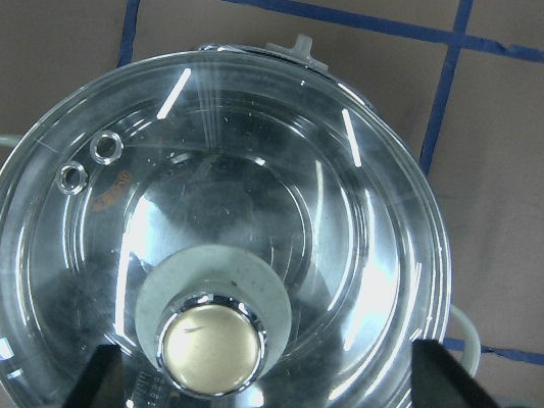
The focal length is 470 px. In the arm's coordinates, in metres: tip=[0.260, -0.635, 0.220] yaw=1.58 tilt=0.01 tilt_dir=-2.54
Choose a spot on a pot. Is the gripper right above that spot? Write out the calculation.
Pot: pixel (211, 277)
Going straight down, the gripper lands at: (260, 327)
Error right in the picture ~ -0.019 m
Error up in the picture ~ 0.014 m
Picture right, in the arm's axes = (cos(yaw), sin(yaw)) = (cos(1.58), sin(1.58)) = (-0.009, 1.000)
Picture up, in the arm's axes = (-sin(yaw), cos(yaw)) = (-1.000, -0.009)
Move = error right * picture right + error up * picture up = -0.019 * (-0.009, 1.000) + 0.014 * (-1.000, -0.009) = (-0.014, -0.019) m
New position = tip + move = (0.260, -0.635) + (-0.014, -0.019) = (0.246, -0.654) m
Length of the move = sqrt((-0.014)**2 + (-0.019)**2) = 0.024 m
Lined up (within 0.02 m)? 0.024 >= 0.02, so no
